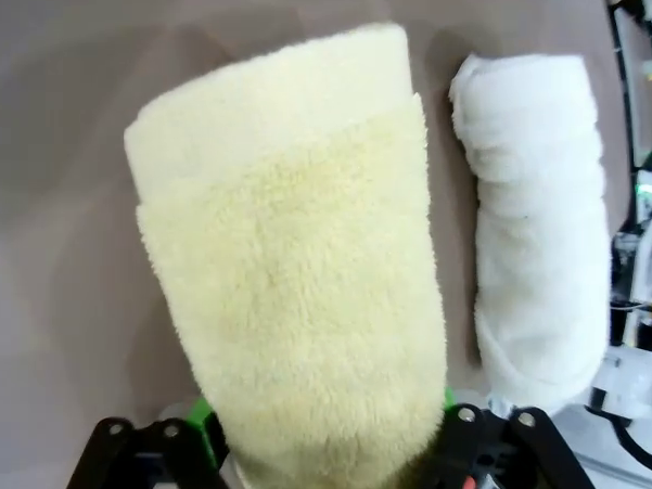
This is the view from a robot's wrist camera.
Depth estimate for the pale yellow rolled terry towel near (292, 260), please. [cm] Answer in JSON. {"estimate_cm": 7.9}
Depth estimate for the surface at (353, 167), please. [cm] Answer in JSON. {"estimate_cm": 7.7}
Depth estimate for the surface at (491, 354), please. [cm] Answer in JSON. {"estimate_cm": 21.9}
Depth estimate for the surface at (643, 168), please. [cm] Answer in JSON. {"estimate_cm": 116.3}
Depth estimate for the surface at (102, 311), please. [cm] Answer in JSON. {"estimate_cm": 11.4}
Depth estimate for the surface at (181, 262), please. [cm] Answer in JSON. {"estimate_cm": 8.2}
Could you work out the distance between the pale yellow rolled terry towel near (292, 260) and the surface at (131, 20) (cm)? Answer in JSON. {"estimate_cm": 10.2}
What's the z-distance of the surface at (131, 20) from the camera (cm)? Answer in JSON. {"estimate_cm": 10.6}
